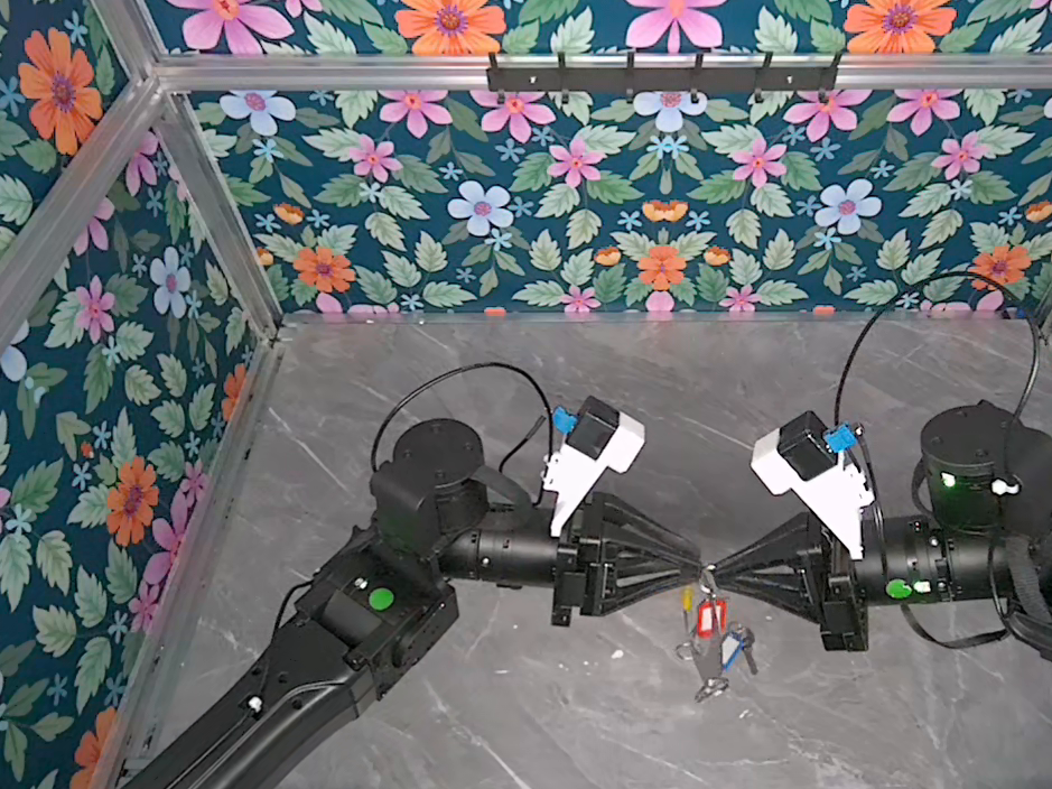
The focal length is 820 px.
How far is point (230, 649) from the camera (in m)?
0.918
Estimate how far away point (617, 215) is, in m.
1.130
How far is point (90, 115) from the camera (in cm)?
86.9
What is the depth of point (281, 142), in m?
1.039
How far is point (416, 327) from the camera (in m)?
1.231
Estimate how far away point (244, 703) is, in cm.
47.1
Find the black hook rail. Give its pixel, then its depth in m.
(629, 81), 0.935 m
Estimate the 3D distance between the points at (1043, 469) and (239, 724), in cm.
46.7
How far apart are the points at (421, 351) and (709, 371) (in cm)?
42.1
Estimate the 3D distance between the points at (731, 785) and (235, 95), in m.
0.958
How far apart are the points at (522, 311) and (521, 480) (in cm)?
71.6
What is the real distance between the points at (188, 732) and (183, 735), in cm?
0.3
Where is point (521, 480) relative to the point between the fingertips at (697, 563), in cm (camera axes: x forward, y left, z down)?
-2.0, 12.4, -6.2
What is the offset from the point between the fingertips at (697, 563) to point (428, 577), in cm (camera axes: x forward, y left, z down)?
-4.5, 18.3, 0.0
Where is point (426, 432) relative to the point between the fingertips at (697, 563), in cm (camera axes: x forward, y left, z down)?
-5.3, 18.2, -9.7
